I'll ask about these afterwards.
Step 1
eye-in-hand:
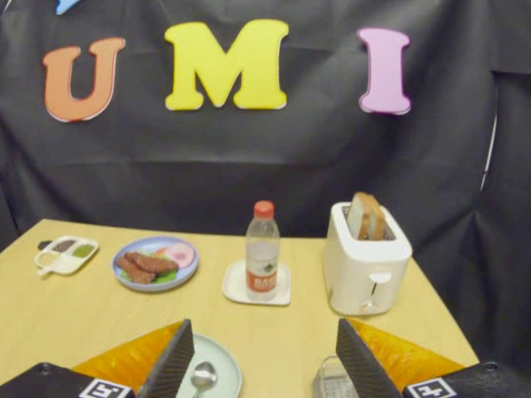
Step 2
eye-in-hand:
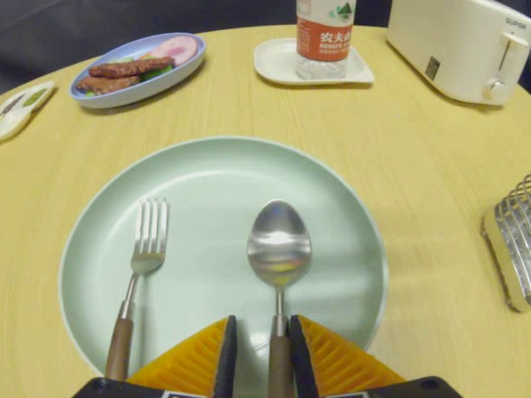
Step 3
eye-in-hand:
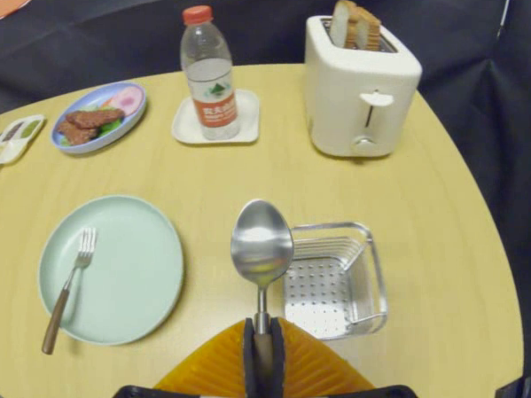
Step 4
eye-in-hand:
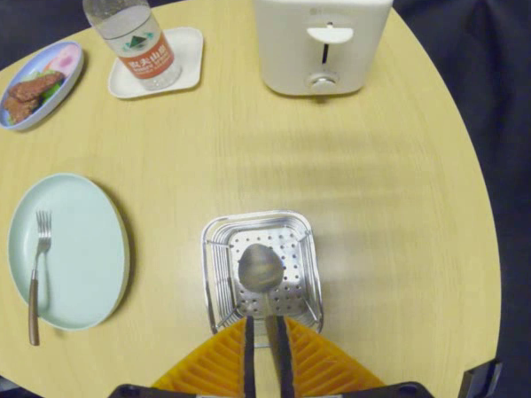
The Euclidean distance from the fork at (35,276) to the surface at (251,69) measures 0.418 m.
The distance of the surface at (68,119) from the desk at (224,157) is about 0.266 m.
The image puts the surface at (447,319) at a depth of 0.248 m.
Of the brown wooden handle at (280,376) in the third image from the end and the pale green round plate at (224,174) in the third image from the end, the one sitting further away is the pale green round plate.
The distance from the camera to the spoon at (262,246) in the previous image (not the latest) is 0.151 m.
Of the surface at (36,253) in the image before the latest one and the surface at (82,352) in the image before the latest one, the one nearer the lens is the surface at (82,352) in the image before the latest one.
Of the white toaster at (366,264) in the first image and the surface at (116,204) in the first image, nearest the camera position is the white toaster at (366,264) in the first image.
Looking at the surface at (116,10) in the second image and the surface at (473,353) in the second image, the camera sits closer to the surface at (473,353) in the second image.
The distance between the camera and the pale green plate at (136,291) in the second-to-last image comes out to 0.279 m.
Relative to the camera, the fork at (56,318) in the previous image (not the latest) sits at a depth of 0.222 m.
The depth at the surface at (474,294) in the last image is 0.253 m.
